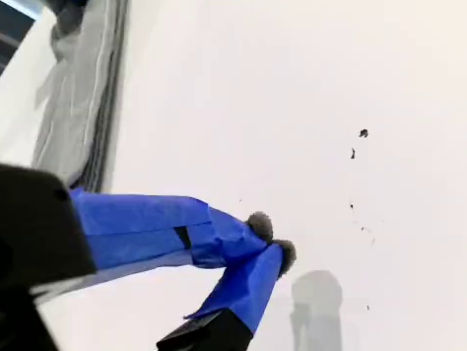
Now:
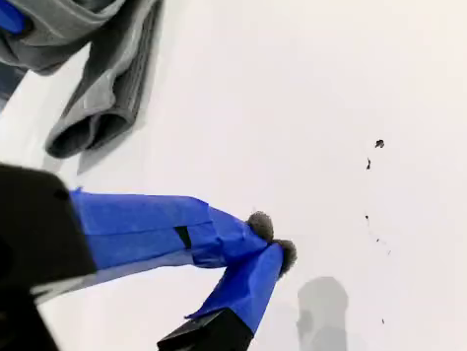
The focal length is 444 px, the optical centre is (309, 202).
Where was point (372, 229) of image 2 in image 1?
[358, 218]
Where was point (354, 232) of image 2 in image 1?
[343, 223]
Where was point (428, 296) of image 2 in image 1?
[418, 284]
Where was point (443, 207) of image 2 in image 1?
[430, 196]
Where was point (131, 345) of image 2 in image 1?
[124, 344]
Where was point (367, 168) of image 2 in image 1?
[352, 157]
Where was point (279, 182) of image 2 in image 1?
[265, 176]
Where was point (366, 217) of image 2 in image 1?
[351, 206]
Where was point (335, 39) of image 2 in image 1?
[315, 29]
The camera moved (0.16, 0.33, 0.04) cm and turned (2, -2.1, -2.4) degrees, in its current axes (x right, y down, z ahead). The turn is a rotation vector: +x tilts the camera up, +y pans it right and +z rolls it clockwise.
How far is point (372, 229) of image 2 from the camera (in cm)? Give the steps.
In image 1: (358, 218)
Lens distortion: small
With the camera's turn undone = (358, 218) rotated by (-2, 2.1, 2.4) degrees = (374, 236)
Disparity in y = 236 - 229 = 7 px, too small to triangulate
Depth ≈ 15.8 cm
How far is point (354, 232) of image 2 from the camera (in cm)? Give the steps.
In image 1: (343, 223)
Lens distortion: small
With the camera's turn undone = (343, 223) rotated by (-2, 2.1, 2.4) degrees = (358, 240)
Disparity in y = 240 - 232 = 8 px, too small to triangulate
Depth ≈ 16.3 cm
